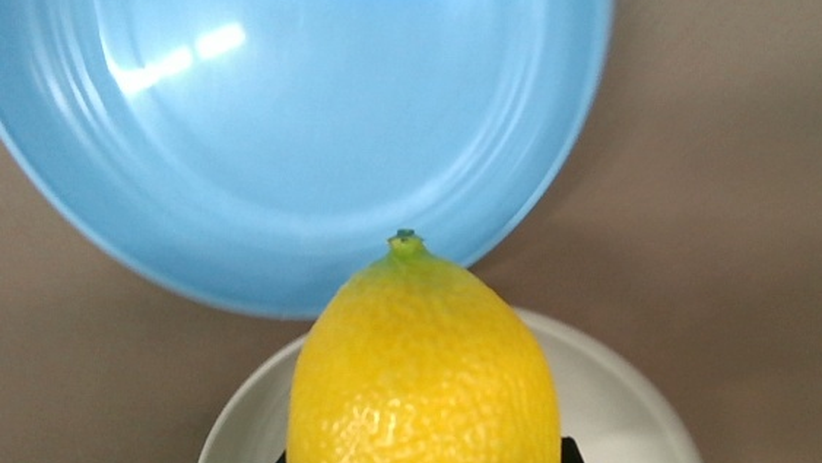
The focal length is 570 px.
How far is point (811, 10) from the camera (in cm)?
17.3
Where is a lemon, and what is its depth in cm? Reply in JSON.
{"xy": [424, 440], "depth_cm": 11.0}
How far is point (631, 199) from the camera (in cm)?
19.1
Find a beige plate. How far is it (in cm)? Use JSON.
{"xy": [637, 447], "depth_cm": 20.2}
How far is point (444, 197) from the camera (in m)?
0.197
